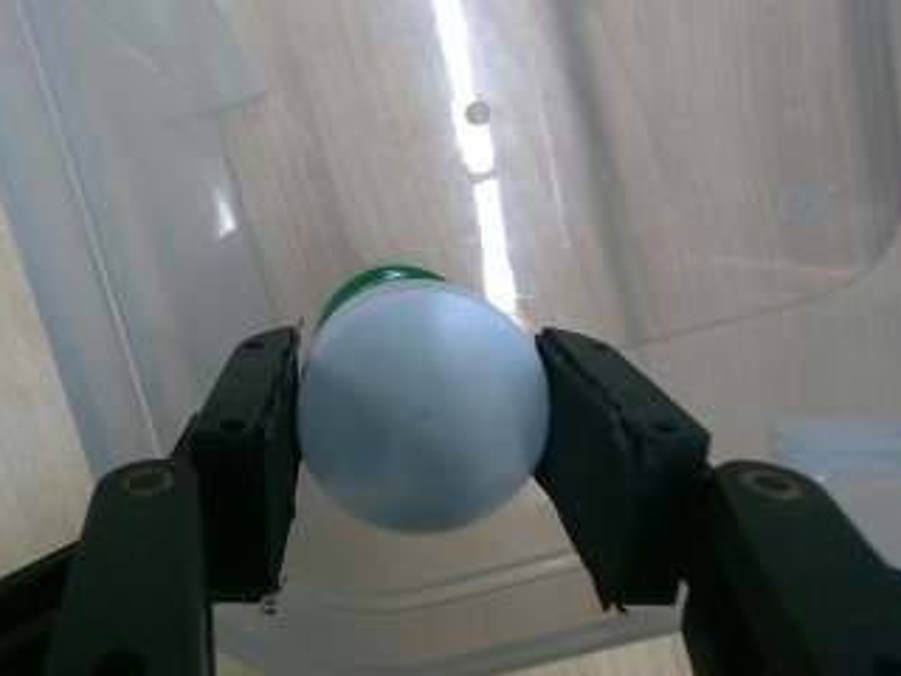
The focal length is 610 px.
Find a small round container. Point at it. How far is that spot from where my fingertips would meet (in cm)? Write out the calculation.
Where the fingertips would meet: at (413, 373), depth ≈ 11.2 cm
Small round container: at (423, 415), depth ≈ 8.9 cm
Forward = object depth - fingertip depth = 8.9 - 11.2 = -2.3 cm
Right of the fingertips ≈ 0.0 cm
Down from the fingertips ≈ 0.5 cm
Straight-line distance = √(forward² + right² + down²) = √((-2.3)² + 0.0² + 0.5²) = 2.4 cm
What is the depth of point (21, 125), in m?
0.164
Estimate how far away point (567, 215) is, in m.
0.167
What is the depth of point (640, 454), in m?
0.071
